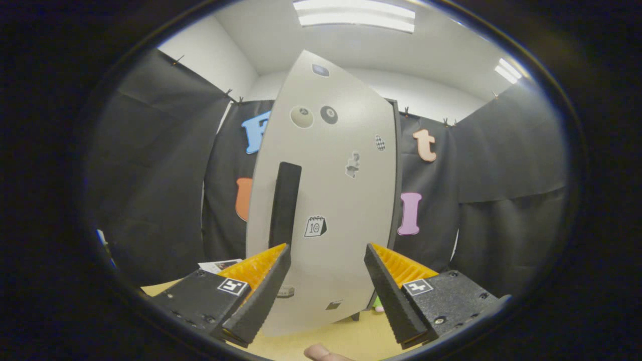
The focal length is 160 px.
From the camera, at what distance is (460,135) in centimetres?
92.6

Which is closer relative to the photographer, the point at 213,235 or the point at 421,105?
the point at 213,235

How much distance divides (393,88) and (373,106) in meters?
1.52

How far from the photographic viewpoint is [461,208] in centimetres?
92.2

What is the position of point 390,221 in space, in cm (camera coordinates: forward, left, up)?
(41.7, -17.9, -10.8)

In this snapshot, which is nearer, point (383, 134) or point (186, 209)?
point (383, 134)

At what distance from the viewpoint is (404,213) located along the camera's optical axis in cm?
100.2

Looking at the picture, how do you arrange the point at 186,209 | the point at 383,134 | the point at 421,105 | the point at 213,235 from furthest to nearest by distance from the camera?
the point at 421,105 > the point at 213,235 > the point at 186,209 > the point at 383,134

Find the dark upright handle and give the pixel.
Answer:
(285, 203)

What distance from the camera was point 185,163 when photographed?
2.413ft

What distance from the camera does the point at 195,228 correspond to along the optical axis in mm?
807

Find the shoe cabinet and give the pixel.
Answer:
[326, 200]

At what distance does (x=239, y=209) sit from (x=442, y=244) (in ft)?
4.71

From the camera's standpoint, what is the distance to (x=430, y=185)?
3.310ft

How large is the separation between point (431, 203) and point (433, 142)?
546 millimetres

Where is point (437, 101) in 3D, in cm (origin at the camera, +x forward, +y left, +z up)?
(128.4, -125.6, 110.5)

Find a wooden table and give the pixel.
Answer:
(346, 341)

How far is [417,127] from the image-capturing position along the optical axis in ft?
3.53

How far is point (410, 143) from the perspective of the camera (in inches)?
41.91

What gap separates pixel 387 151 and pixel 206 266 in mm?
885
